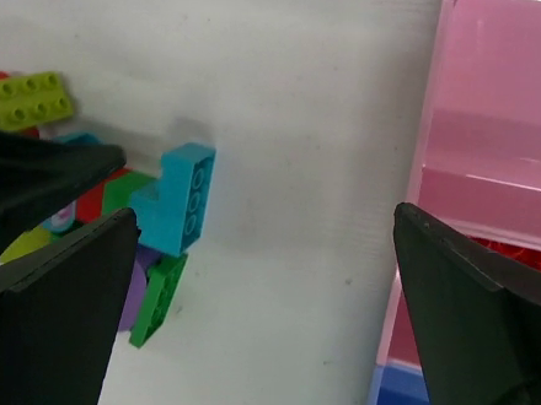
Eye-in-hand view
How far into the scene is the green brick at column 17, row 103, counting from the camera in m? 0.292
In the photo, does the green brick at column 17, row 103 appear to the left of the hand? yep
